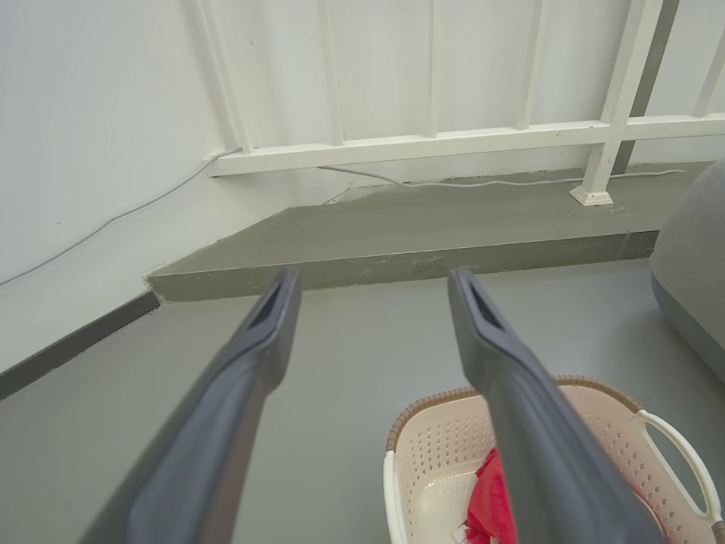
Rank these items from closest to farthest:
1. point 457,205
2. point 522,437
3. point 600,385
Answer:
point 522,437 < point 600,385 < point 457,205

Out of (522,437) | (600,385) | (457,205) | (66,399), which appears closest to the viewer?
(522,437)

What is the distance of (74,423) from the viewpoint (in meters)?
0.591

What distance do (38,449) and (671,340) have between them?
1050mm

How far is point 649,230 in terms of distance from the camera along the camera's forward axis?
0.766m

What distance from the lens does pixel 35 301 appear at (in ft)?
2.039

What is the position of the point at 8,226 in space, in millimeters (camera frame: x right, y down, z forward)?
(-553, -71, 552)

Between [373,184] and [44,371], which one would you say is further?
[373,184]

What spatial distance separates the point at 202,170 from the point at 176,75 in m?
0.176

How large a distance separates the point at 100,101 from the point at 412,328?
0.655m

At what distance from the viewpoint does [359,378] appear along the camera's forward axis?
0.621 metres

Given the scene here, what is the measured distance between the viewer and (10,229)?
1.822ft

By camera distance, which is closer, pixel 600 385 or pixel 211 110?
pixel 600 385

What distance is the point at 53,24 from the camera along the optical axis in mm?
494

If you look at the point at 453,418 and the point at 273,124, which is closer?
the point at 453,418

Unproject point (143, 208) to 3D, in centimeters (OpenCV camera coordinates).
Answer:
(-41.7, -12.2, 69.1)

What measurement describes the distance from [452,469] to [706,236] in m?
0.476

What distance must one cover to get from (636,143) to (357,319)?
92.0 cm

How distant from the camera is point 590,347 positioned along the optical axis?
63.2 cm

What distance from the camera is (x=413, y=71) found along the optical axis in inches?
35.15

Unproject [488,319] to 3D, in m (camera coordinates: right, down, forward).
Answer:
(0.030, 0.011, 0.088)

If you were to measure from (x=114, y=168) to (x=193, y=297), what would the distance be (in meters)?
0.297

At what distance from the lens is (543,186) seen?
0.952 metres
